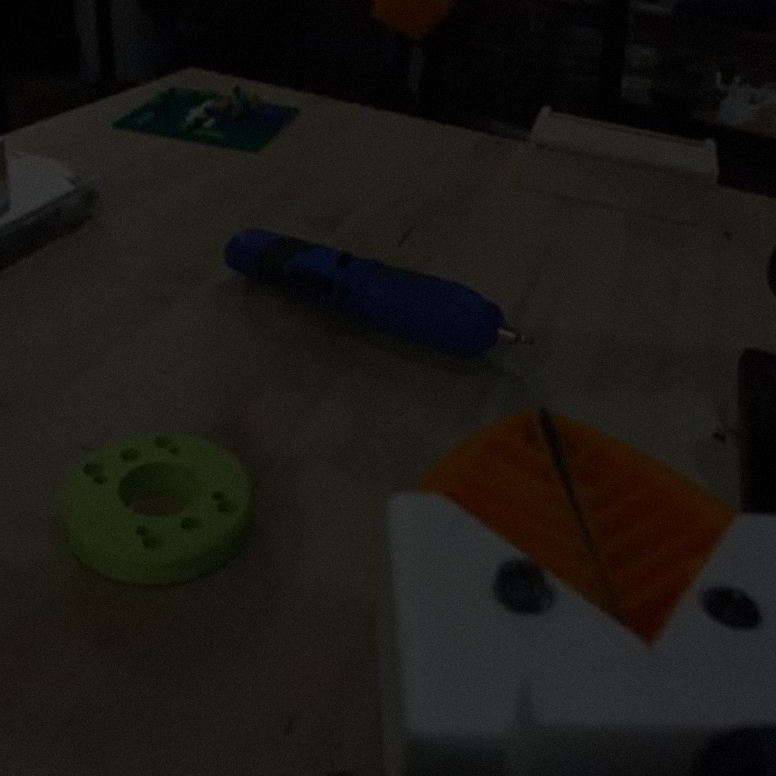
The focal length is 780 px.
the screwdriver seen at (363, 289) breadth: 0.044 m.
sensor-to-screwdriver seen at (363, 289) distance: 0.529 m.
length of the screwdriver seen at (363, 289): 0.226 m.
